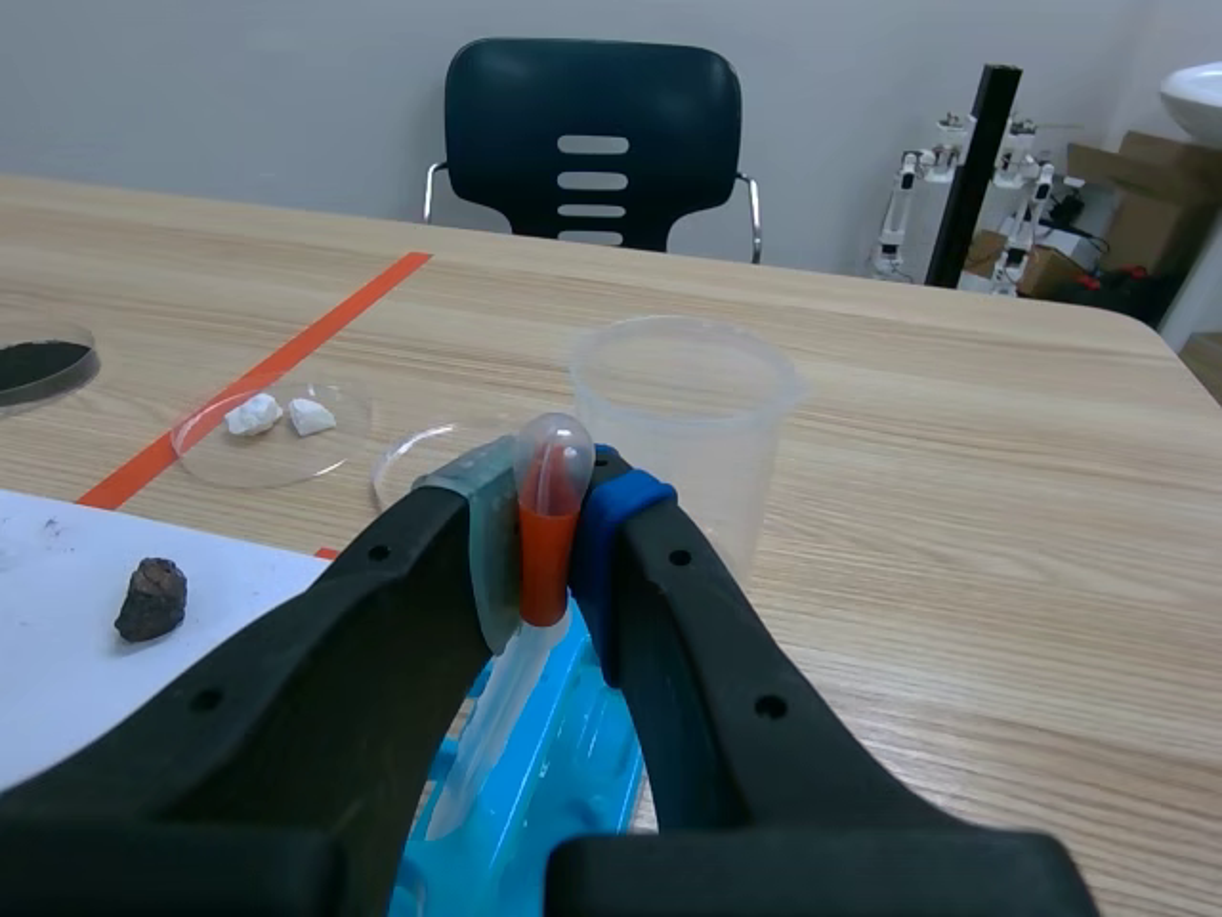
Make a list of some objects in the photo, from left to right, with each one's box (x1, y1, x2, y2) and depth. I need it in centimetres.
1. clear petri dish: [0, 308, 99, 416], 40.9 cm
2. dark brown rock: [115, 558, 187, 642], 25.6 cm
3. clear petri dish: [172, 376, 372, 489], 35.8 cm
4. white rock: [225, 394, 283, 436], 35.8 cm
5. white rock: [288, 399, 336, 437], 36.5 cm
6. clear petri dish: [370, 413, 531, 512], 36.2 cm
7. black chair: [424, 38, 762, 264], 114.9 cm
8. clear plastic cup: [571, 317, 808, 585], 26.0 cm
9. cardboard box: [964, 231, 1085, 298], 191.3 cm
10. cardboard box: [1067, 132, 1222, 277], 193.6 cm

